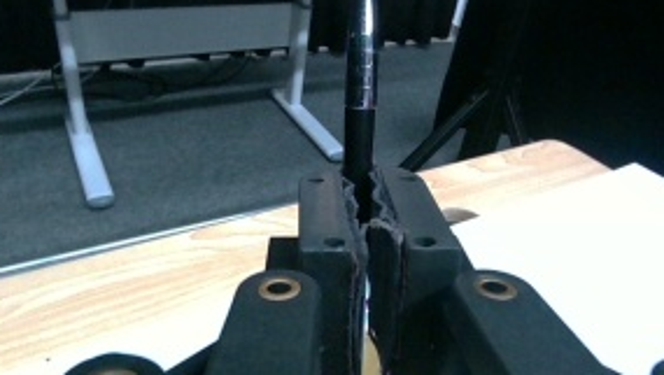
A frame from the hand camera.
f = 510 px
Which is the more faraway one, the point at (292, 145) or the pen? Answer: point at (292, 145)
From this vantage point, how far off is the point at (371, 273)? Give it in meters. Leave out the unit. Answer: 0.09
Depth reading at the point at (3, 101)? Give it in meters. Leave out the unit. Answer: 1.66
